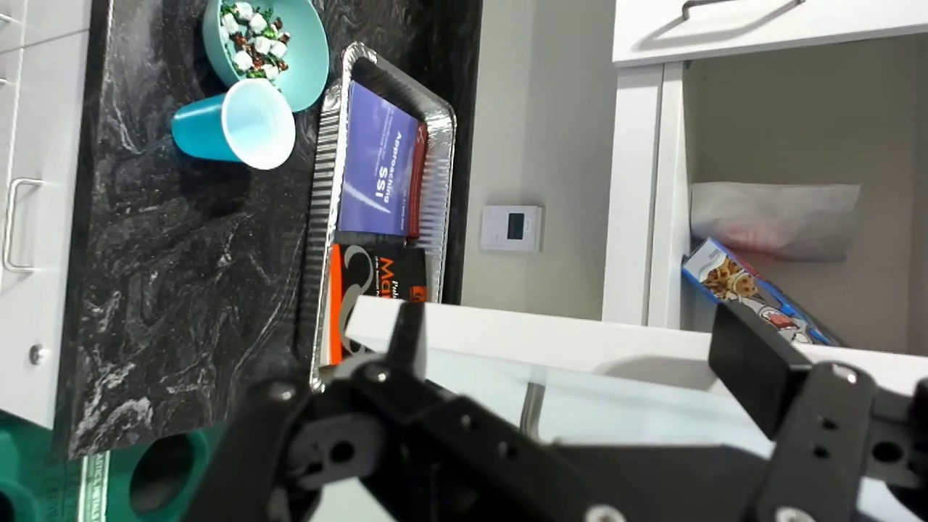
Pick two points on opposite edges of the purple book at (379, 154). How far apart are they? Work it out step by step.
Actual size ≈ 22.1 cm
Edge pixels: (373, 232), (384, 100)
Size in the image = √((384 − 373)² + (232 − 100)²) = 132 px
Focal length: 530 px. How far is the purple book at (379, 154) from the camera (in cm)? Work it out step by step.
Depth = focal length × actual size ÷ size in the image = 530 × 22.1 ÷ 132 = 88.7 cm
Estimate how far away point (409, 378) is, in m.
0.115
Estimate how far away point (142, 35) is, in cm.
59.8
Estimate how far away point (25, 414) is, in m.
0.630
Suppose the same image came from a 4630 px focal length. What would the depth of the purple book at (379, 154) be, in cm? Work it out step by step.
Depth = focal length × actual size ÷ size in the image = 4630 × 22.1 ÷ 132 = 775.2 cm
